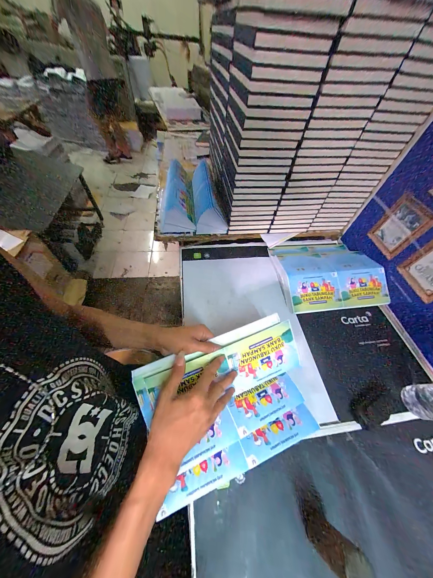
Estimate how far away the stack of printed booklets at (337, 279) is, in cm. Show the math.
Edge pixels: (279, 281), (384, 270)
Physical span ≈ 34.9 cm
Span in the image = √((384 - 279)² + (281 - 270)²) = 106 px
Focal length ≈ 190 px
Depth = focal length · physical span / span in the image = 190 · 34.9 / 106 = 62.6 cm
